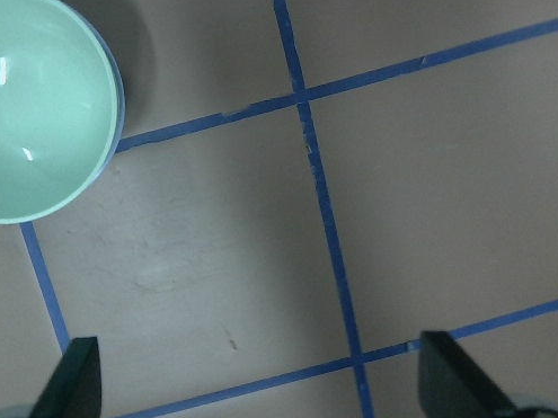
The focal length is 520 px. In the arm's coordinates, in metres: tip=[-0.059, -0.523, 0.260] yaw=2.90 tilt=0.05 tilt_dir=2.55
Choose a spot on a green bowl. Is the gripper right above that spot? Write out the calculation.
Green bowl: at (2, 95)
Going straight down, the gripper lands at: (216, 186)
Error right in the picture ≈ -0.159 m
Error up in the picture ≈ 0.077 m
Picture right, in the arm's axes = (cos(yaw), sin(yaw)) = (cos(2.90), sin(2.90)) = (-0.971, 0.239)
Picture up, in the arm's axes = (-sin(yaw), cos(yaw)) = (-0.239, -0.971)
Move = error right * picture right + error up * picture up = -0.159 * (-0.971, 0.239) + 0.077 * (-0.239, -0.971) = (0.136, -0.113) m
New position = tip + move = (-0.059, -0.523) + (0.136, -0.113) = (0.077, -0.636) m
Length of the move = sqrt(0.136^2 + (-0.113)^2) = 0.177 m
Lined up (within 0.02 m)? 0.177 >= 0.02, so no
